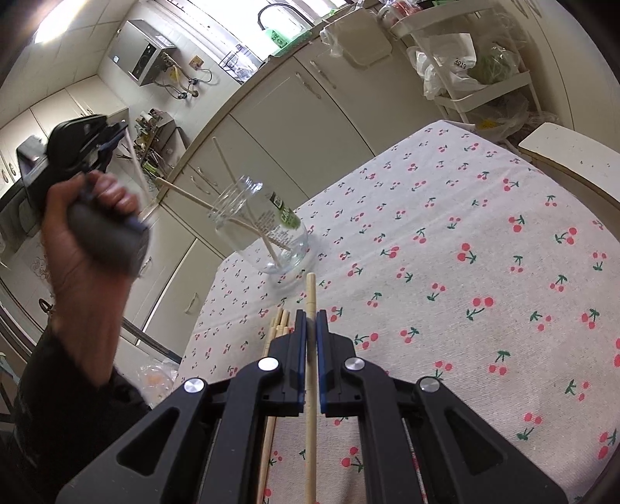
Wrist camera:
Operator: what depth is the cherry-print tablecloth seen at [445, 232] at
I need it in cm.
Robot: 16.6
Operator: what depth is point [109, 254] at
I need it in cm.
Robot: 11.3
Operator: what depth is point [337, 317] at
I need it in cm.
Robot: 19.1
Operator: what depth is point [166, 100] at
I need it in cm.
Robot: 121.7
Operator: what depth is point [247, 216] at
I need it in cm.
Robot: 24.7
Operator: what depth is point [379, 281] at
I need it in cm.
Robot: 18.3
